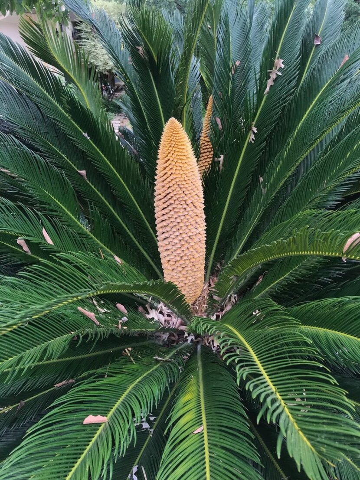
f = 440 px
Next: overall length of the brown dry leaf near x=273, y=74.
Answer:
0.12 meters
